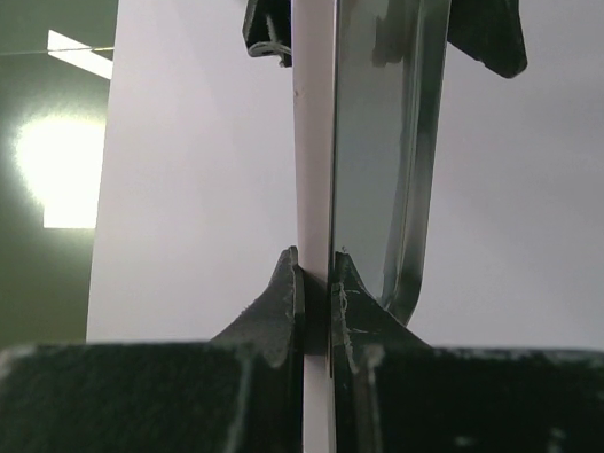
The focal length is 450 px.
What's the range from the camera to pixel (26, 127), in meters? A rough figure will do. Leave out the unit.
1.92
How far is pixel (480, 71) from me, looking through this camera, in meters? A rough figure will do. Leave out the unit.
0.61
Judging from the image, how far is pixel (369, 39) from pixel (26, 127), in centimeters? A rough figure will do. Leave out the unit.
217
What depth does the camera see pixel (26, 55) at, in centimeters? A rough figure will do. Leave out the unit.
191
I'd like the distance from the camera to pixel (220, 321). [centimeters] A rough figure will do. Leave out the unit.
77
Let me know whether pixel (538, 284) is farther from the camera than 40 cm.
Yes.
